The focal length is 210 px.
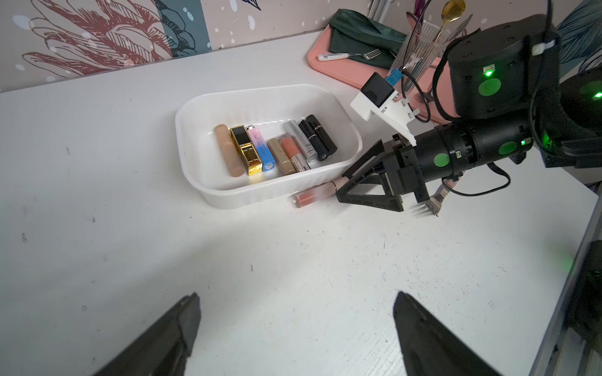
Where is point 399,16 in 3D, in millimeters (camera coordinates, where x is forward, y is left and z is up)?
(683, -331, 506)

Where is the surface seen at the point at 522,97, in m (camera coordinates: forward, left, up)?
(0.180, -0.192, 0.069)

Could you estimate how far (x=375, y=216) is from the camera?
0.33 metres

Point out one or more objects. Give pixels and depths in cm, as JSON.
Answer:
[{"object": "storage box", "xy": [260, 191], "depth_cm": 27.2}, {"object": "table", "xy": [293, 277], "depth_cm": 26.3}]

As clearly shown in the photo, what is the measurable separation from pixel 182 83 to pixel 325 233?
0.37 meters

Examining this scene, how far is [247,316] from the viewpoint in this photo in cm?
23.5

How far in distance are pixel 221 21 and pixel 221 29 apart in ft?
0.05

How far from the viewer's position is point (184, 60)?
436 mm

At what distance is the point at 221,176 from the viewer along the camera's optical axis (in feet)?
1.03

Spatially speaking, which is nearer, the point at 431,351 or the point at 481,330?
the point at 431,351

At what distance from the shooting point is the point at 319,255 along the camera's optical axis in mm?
283

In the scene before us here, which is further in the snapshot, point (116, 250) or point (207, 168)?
point (207, 168)

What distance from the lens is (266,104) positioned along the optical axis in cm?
35.1

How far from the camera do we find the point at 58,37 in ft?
1.16

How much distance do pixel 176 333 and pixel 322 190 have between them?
255 mm

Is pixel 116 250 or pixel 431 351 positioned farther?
pixel 116 250

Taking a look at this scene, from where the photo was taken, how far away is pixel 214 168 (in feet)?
1.05

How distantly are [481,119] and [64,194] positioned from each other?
0.49 meters
